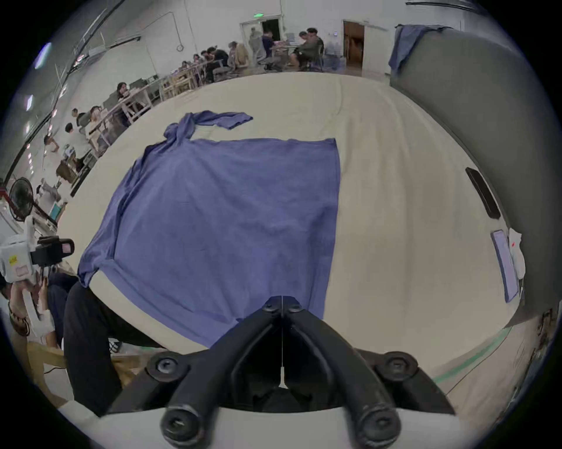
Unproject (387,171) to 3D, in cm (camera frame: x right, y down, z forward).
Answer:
(20.0, -10.1, 26.2)

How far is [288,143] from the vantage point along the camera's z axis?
31.8 cm

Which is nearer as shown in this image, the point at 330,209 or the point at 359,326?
the point at 359,326

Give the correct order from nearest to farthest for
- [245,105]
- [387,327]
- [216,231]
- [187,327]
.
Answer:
1. [387,327]
2. [187,327]
3. [216,231]
4. [245,105]

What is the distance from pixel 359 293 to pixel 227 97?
33.34 inches

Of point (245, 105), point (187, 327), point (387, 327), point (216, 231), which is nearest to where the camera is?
point (387, 327)

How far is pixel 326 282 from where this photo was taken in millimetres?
180

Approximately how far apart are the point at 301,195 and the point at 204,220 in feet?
0.495

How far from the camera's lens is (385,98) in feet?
1.638

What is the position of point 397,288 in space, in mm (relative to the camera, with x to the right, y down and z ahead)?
(144, 79, 165)

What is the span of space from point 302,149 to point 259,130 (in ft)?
0.455

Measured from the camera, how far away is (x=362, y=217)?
218 millimetres

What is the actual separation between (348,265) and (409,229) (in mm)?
118

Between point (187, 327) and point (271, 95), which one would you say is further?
point (271, 95)

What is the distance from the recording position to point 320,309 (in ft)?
0.542

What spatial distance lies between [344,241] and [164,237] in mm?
271

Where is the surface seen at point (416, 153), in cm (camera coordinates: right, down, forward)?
(32.7, -17.2, 28.9)

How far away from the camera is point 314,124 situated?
0.362m

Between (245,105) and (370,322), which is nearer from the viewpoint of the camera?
(370,322)

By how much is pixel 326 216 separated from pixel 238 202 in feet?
0.428

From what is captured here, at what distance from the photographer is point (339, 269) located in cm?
18.6

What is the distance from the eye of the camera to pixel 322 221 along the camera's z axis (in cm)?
21.9

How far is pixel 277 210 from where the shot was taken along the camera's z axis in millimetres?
232
